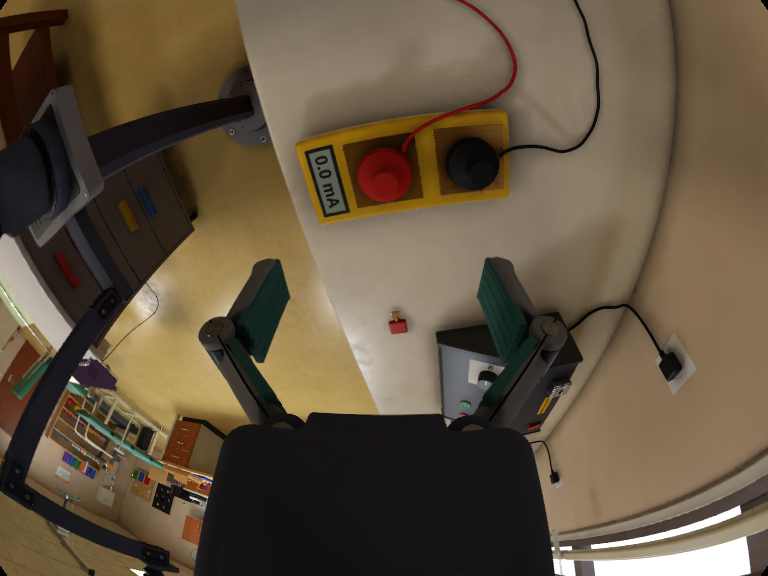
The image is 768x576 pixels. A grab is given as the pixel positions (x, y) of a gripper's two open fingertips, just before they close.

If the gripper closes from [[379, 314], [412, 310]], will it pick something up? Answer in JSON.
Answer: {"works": true}

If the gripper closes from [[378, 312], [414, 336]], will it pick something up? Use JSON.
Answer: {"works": true}

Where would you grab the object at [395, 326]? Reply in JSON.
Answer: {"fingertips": [[379, 318], [416, 329]]}

